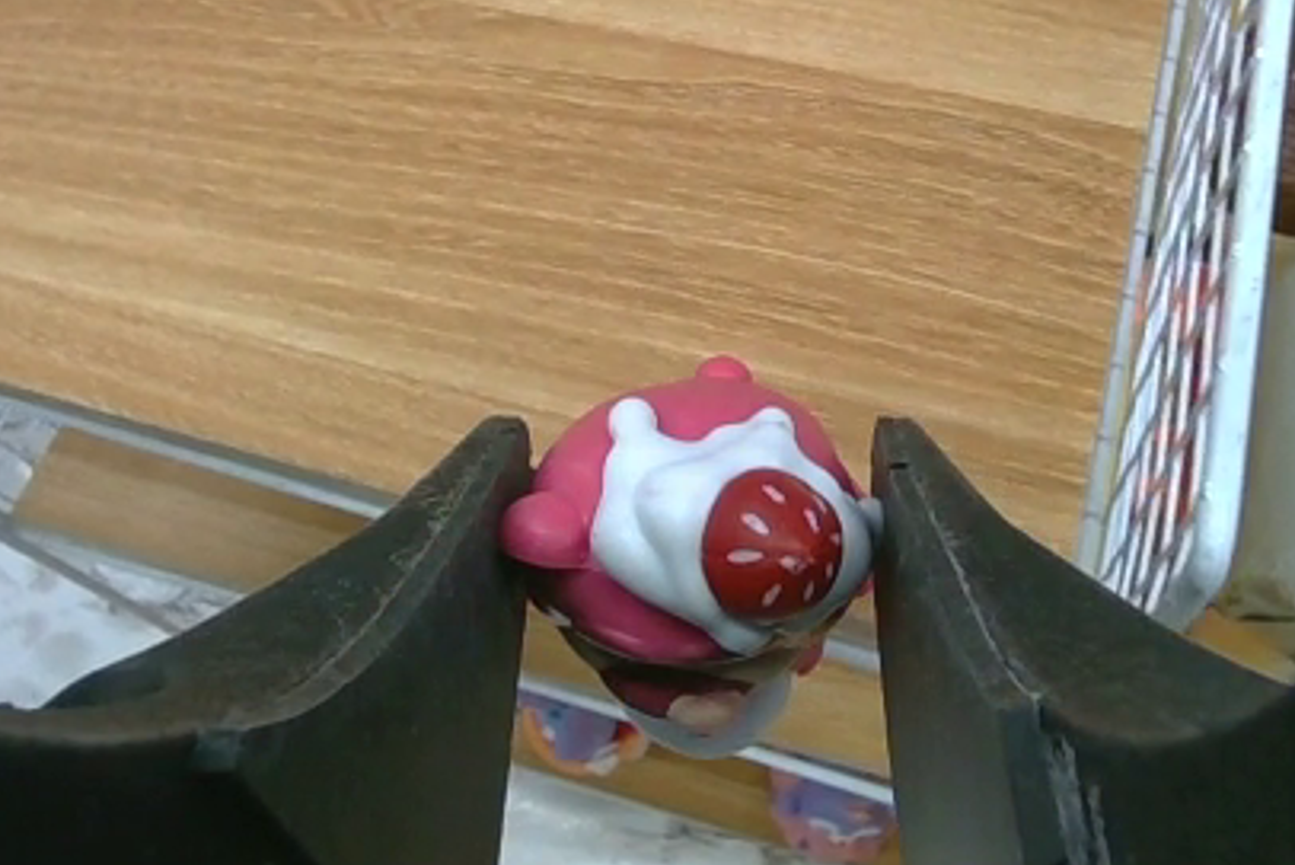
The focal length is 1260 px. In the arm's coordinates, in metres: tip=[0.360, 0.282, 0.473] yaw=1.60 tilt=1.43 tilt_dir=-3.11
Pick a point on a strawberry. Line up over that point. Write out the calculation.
Strawberry: at (770, 531)
Where the gripper would land: (703, 446)
Error right in the picture ≈ 0.009 m
Error up in the picture ≈ -0.021 m
Picture right, in the arm's axes = (cos(yaw), sin(yaw)) = (cos(1.60), sin(1.60)) = (-0.029, 1.000)
Picture up, in the arm's axes = (-sin(yaw), cos(yaw)) = (-1.000, -0.029)
Move = error right × picture right + error up × picture up = 0.009 × (-0.029, 1.000) + (-0.021) × (-1.000, -0.029) = (0.021, 0.010) m
Goal = tip + move = (0.360, 0.282) + (0.021, 0.010) = (0.381, 0.292) m
Length of the move = √(0.021² + 0.010²) = 0.023 m
Lined up before moving (within 0.02 m)? 0.023 ≥ 0.02, so no
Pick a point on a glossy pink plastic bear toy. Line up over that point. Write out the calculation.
Glossy pink plastic bear toy: at (693, 531)
Where the gripper would land: (703, 446)
Error right in the picture ≈ 0.002 m
Error up in the picture ≈ -0.021 m
Picture right, in the arm's axes = (cos(yaw), sin(yaw)) = (cos(1.60), sin(1.60)) = (-0.029, 1.000)
Picture up, in the arm's axes = (-sin(yaw), cos(yaw)) = (-1.000, -0.029)
Move = error right × picture right + error up × picture up = 0.002 × (-0.029, 1.000) + (-0.021) × (-1.000, -0.029) = (0.021, 0.003) m
Goal = tip + move = (0.360, 0.282) + (0.021, 0.003) = (0.381, 0.285) m
Length of the move = √(0.021² + 0.003²) = 0.021 m
Lined up before moving (within 0.02 m)? 0.021 ≥ 0.02, so no
